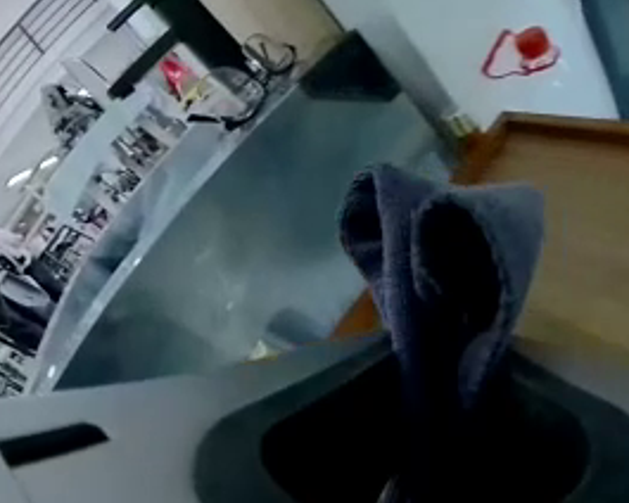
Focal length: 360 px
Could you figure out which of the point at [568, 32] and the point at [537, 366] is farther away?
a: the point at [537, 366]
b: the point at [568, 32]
b
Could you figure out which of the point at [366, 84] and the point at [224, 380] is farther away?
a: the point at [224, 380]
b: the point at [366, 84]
b
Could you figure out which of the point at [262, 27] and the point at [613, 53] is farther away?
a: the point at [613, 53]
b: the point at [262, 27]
b
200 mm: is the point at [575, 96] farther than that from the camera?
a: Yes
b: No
a
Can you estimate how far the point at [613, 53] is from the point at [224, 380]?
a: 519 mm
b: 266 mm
a
